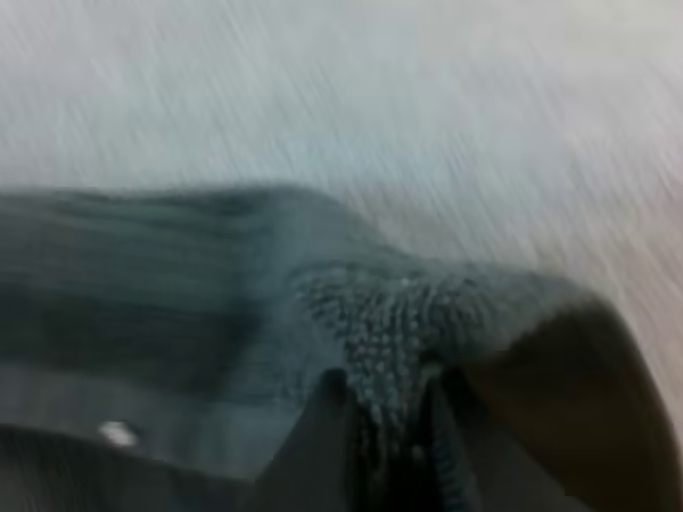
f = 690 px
Quick check: how far is pixel (546, 33) from pixel (220, 108), in cm? Answer: 13.0 centimeters
Quick check: how far is pixel (62, 139) from pixel (675, 246), in cm? Answer: 24.6 centimeters
Quick check: how far is pixel (620, 125) from pixel (139, 109), in cm? Answer: 19.0 centimeters
Which is more close to camera, pixel (546, 33) or pixel (139, 109)? Answer: Pixel (546, 33)
Could you check if pixel (646, 82) is closer to the camera than 10 centimeters? Answer: No
